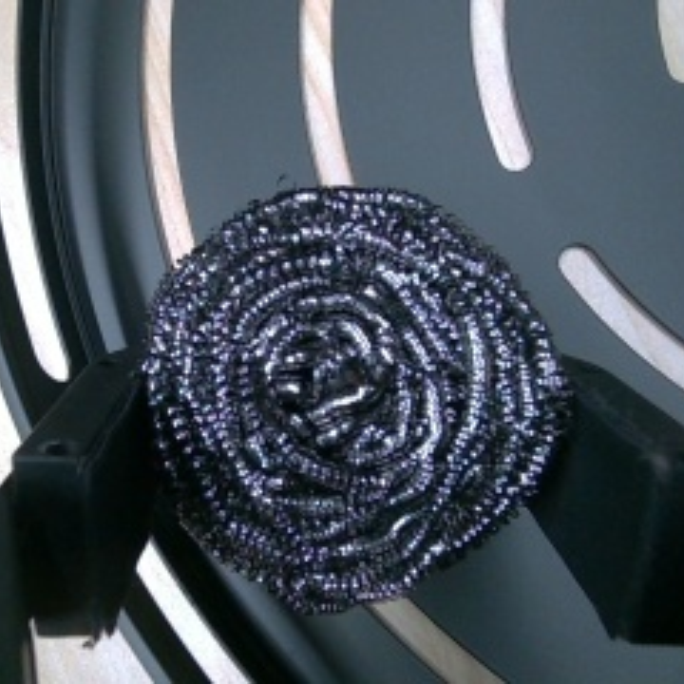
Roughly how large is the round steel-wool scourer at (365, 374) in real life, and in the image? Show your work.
Physical span ≈ 4.6 cm
Opposite edges: (174, 498), (514, 278)
Span in the image = √((514 - 174)² + (498 - 278)²) = 405 px
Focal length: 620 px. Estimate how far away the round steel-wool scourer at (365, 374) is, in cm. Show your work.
Depth = focal length · physical span / span in the image = 620 · 4.6 / 405 = 7.0 cm
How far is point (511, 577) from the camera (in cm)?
13.3
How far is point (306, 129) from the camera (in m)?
0.148
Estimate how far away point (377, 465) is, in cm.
6.5
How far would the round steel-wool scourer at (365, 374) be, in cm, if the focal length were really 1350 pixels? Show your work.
Depth = focal length · physical span / span in the image = 1350 · 4.6 / 405 = 15.3 cm
